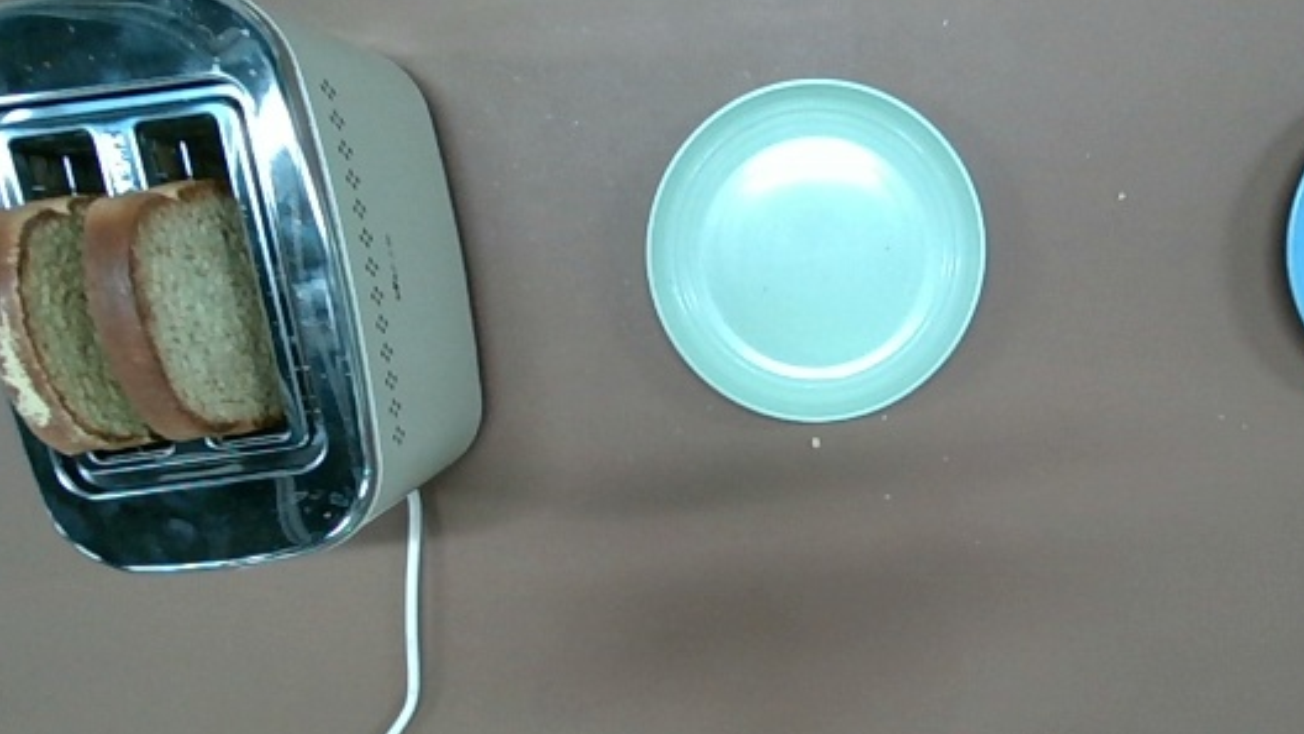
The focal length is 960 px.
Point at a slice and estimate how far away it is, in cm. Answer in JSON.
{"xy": [171, 273], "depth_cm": 37.7}
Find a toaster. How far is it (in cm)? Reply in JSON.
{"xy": [132, 85], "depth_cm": 38.6}
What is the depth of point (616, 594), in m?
0.621
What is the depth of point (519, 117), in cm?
56.6
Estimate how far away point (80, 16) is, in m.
0.381
